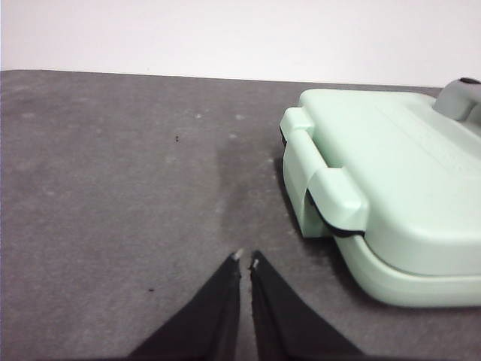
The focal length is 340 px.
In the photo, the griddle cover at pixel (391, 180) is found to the right of the gripper.
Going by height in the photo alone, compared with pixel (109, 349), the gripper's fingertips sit higher.
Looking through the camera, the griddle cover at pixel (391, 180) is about 23.5 cm away.
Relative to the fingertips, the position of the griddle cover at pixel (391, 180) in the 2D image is higher.
